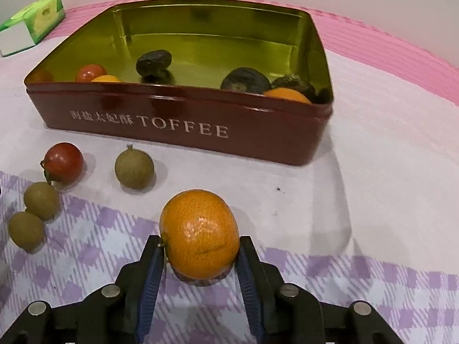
For the orange mandarin @ (199,234) versus the red TOFFEE tin @ (184,124), closer to the camera is the orange mandarin.
The real-world width of the orange mandarin @ (199,234) is close to 0.034 m.
The vector from the red TOFFEE tin @ (184,124) to the orange mandarin @ (199,234) has a length of 0.078 m.
Measured from the camera, the tomato @ (62,158) is 0.147 m away.
